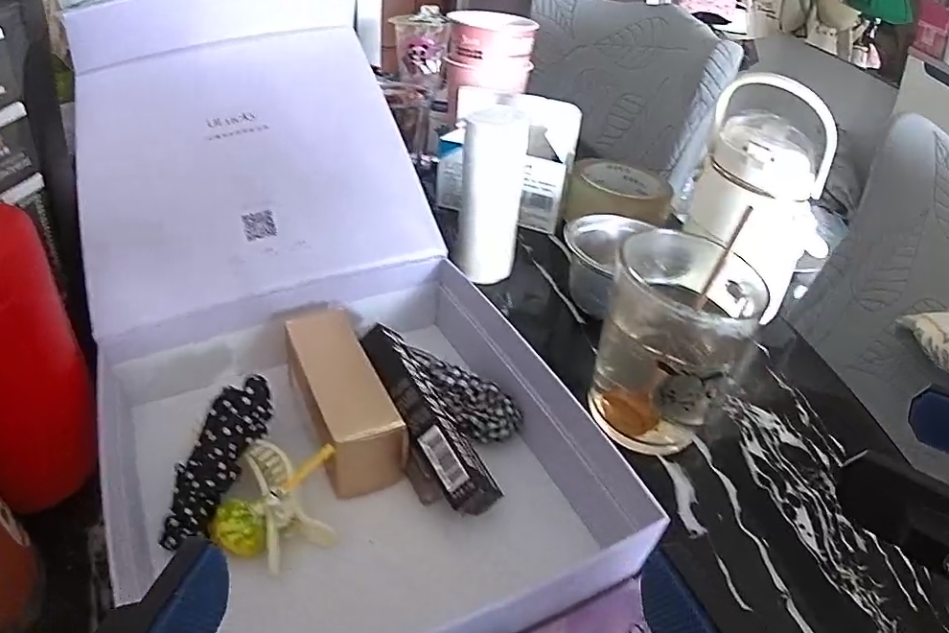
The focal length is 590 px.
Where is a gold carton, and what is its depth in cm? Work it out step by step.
Position in the image: (344, 406)
Edge pixels: (311, 411), (384, 387)
Size in pixels = √((384 - 311)² + (411 - 387)²) = 77 px
Actual size ≈ 3.8 cm
Distance from the camera = focal length · actual size / size in pixels = 590 · 3.8 / 77 = 29.1 cm
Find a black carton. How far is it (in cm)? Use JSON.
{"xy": [432, 424], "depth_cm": 29.0}
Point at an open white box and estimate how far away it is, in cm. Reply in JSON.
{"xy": [613, 464], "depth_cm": 25.7}
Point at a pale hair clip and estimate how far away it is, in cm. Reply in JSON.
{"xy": [279, 492], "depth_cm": 27.3}
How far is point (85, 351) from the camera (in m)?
0.342
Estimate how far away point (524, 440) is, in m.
0.329
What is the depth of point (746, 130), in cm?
34.0
